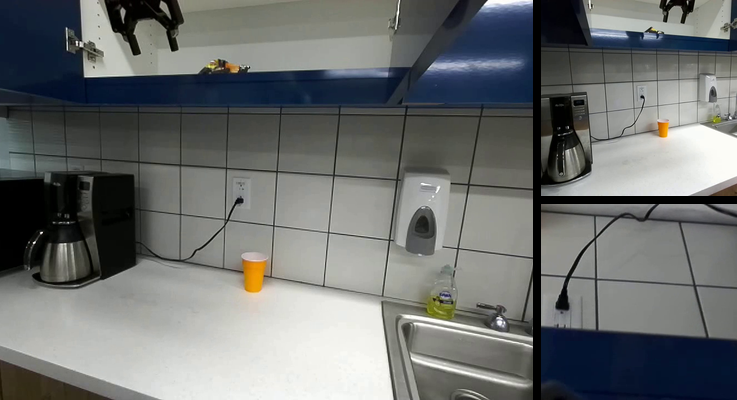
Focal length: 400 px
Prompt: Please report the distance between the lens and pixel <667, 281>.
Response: Estimated at 33.3 inches.

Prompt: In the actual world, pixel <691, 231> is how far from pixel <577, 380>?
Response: 29.4 inches or so.

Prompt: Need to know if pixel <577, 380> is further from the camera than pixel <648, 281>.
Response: no

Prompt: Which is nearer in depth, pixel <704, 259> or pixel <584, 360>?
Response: I'd say pixel <584, 360>.

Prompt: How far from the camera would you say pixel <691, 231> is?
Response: Maybe 38.0 inches.

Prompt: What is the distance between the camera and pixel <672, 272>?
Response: The camera is 34.2 inches from pixel <672, 272>.

